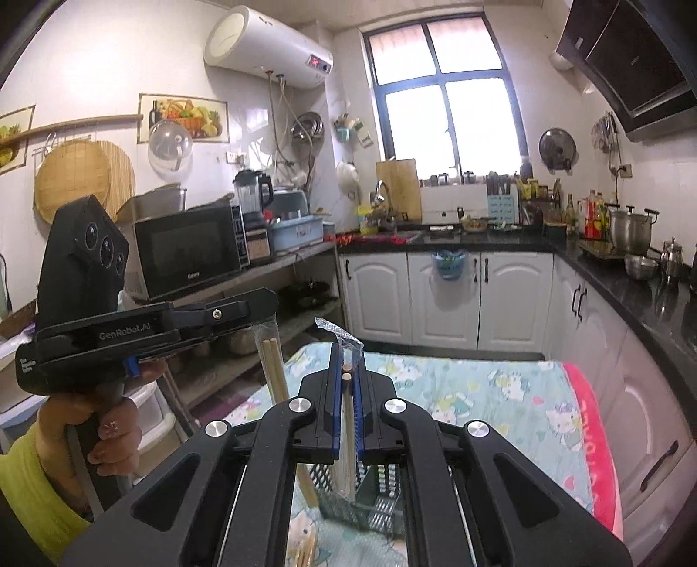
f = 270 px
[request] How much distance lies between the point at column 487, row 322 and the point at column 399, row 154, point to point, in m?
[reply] Approximately 1.42 m.
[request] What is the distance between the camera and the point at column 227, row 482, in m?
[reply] Around 0.05 m.
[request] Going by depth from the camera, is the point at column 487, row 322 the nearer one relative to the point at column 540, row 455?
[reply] no
